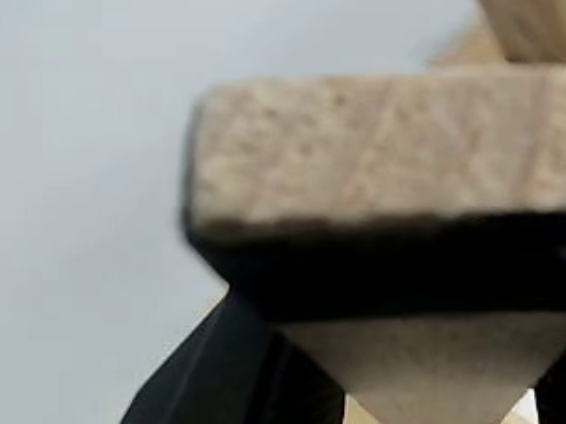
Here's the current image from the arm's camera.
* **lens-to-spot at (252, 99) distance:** 0.045 m.
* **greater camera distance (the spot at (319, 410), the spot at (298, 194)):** The spot at (319, 410).
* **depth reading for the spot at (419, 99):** 0.042 m.
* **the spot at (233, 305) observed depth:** 0.075 m.
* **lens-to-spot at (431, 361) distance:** 0.064 m.
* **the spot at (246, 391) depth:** 0.065 m.
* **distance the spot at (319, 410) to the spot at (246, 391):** 0.017 m.
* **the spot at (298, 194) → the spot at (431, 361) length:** 0.033 m.
